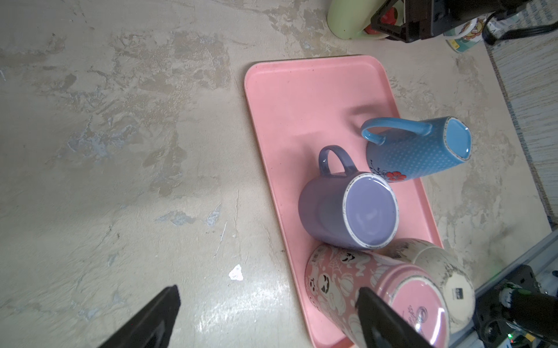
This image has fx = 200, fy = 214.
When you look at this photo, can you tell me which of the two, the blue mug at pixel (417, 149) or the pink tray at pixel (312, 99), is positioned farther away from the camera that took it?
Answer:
the pink tray
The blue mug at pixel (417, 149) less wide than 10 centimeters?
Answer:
yep
